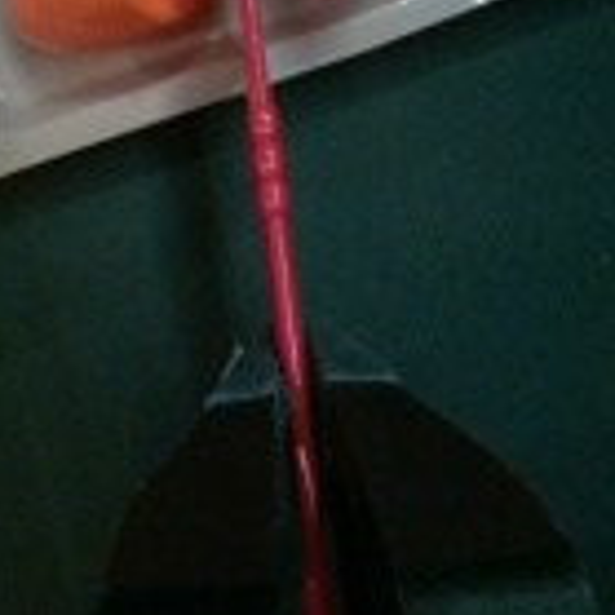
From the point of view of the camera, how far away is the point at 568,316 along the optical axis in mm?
181

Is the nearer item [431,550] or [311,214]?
[431,550]

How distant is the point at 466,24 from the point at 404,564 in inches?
4.99

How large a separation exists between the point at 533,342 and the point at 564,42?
58 millimetres

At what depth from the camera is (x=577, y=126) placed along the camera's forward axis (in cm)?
18.0

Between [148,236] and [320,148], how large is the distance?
45 millimetres

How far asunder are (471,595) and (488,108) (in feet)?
0.403

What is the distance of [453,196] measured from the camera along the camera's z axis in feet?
0.578

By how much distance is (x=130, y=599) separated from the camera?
7.2cm

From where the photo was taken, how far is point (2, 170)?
0.152m

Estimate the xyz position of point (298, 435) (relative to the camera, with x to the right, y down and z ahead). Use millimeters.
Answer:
(-2, 16, 113)

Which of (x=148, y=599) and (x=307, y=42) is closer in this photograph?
(x=148, y=599)

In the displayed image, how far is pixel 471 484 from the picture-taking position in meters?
0.090

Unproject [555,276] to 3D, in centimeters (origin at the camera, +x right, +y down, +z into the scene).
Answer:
(6.3, -0.6, 18.0)

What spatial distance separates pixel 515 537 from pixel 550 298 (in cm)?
10.9

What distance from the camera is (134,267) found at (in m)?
0.166

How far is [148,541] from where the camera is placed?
7.8 cm

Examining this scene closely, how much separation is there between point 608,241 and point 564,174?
0.017 meters

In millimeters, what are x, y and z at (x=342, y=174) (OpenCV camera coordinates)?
(9, -24, 172)

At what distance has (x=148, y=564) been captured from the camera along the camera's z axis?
0.075 metres

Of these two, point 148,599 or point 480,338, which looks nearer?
point 148,599
